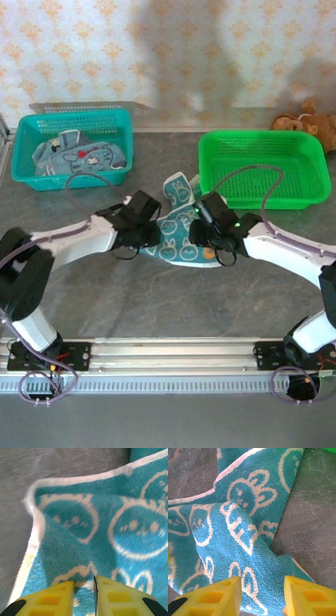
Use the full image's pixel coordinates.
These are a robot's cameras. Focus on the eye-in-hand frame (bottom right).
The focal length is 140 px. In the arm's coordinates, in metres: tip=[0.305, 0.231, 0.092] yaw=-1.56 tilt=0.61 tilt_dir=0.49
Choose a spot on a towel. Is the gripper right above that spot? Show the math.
Towel: pixel (218, 525)
Where the gripper would land: (271, 573)
Error right in the image ~ -0.053 m
Error up in the image ~ 0.044 m
Image right, in the arm's axes = (cos(yaw), sin(yaw)) = (cos(-1.56), sin(-1.56)) = (0.011, -1.000)
Image up, in the arm's axes = (-sin(yaw), cos(yaw)) = (1.000, 0.011)
Move = error right * image right + error up * image up = -0.053 * (0.011, -1.000) + 0.044 * (1.000, 0.011) = (0.043, 0.053) m
New position = tip + move = (0.305, 0.231) + (0.043, 0.053) = (0.348, 0.284) m
Distance to move = sqrt(0.043**2 + 0.053**2) = 0.068 m
Lined up (within 0.02 m)? 0.068 >= 0.02, so no
